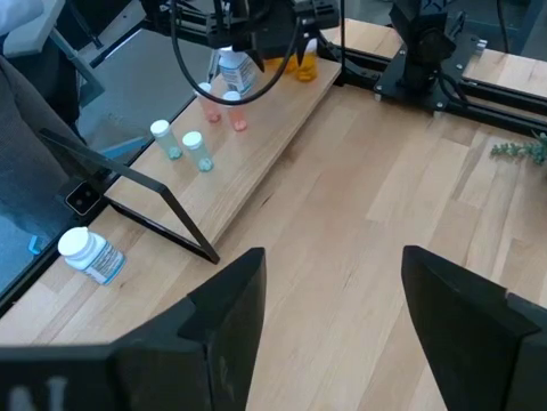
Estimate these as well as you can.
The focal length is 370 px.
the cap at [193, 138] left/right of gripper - left
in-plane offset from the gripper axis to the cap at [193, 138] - left by 16.3 centimeters, down by 4.0 centimeters
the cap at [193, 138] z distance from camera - 50.0 centimeters
